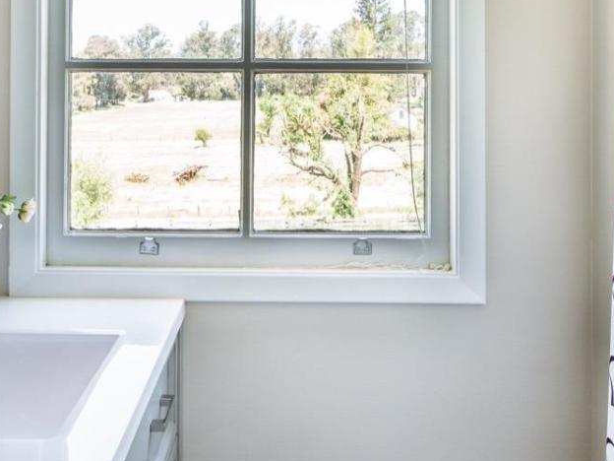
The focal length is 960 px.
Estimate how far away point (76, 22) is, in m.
2.03
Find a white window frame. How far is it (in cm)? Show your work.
Pixel: (246, 280)
Endpoints: (13, 3), (483, 149)
Size in the image = sqrt((483 - 13)**2 + (149 - 3)**2) = 492 px
Physical size ~ 100.7 cm
Distance from the camera = focal length * physical size / size in the image = 960 * 100.7 / 492 = 196.5 cm
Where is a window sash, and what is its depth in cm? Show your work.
Pixel: (246, 98)
Endpoints: (62, 81), (430, 127)
Size in the image = sqrt((430 - 62)**2 + (127 - 81)**2) = 371 px
Physical size ~ 77.8 cm
Distance from the camera = focal length * physical size / size in the image = 960 * 77.8 / 371 = 201.3 cm
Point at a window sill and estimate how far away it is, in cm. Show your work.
Pixel: (251, 283)
Endpoints: (10, 280), (481, 294)
Size in the image = sqrt((481 - 10)**2 + (294 - 280)**2) = 471 px
Physical size ~ 97.1 cm
Distance from the camera = focal length * physical size / size in the image = 960 * 97.1 / 471 = 197.9 cm
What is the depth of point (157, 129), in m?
2.04
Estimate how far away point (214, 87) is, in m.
2.03
